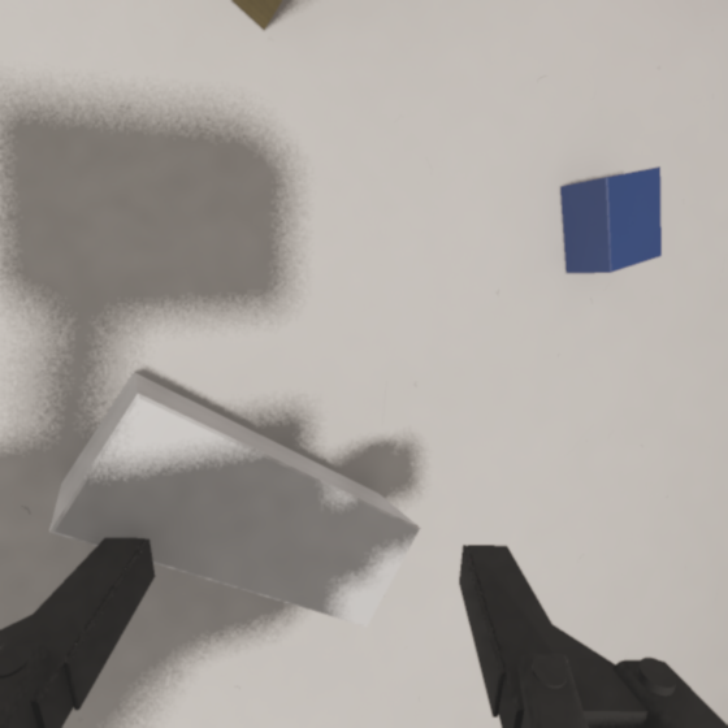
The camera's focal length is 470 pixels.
Prompt: I need to know: is the block at x=232, y=506 nearer the camera than the spot at x=316, y=378 is? (Y/N)
Response: Y

Prompt: Judge whether the spot at x=325, y=680 lies more than 0.1 meters away from the camera. (Y/N)
Response: Y

Prompt: Which of these is closer to the viewer: the spot at x=698, y=221 or the spot at x=180, y=100?
Response: the spot at x=180, y=100

